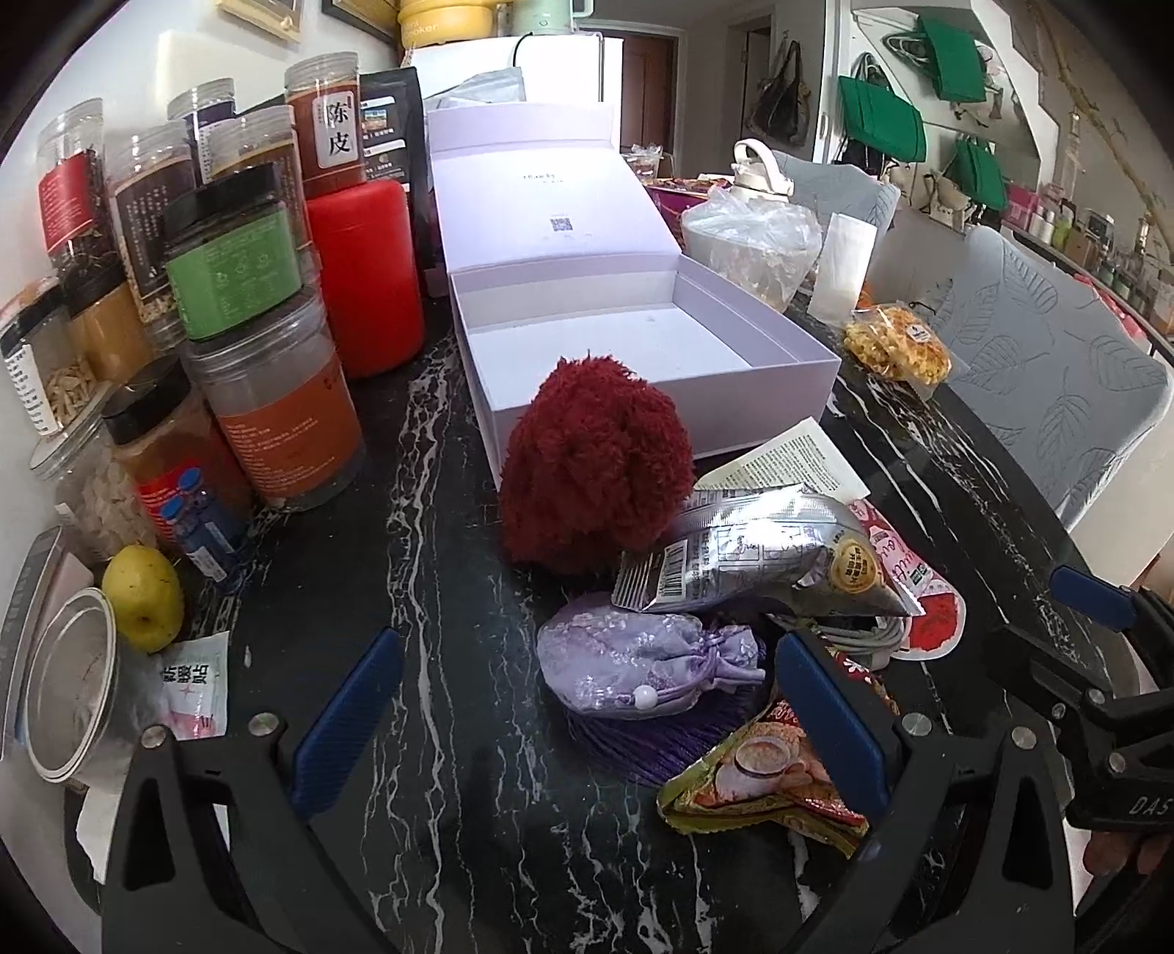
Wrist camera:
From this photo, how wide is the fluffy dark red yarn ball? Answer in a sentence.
The real-world width of the fluffy dark red yarn ball is close to 62 mm.

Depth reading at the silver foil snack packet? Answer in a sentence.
The depth of the silver foil snack packet is 148 mm.

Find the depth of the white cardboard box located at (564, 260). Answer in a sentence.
The white cardboard box located at (564, 260) appears at a camera distance of 361 mm.

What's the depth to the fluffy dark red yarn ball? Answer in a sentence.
From where the picture was taken, the fluffy dark red yarn ball is about 133 mm away.

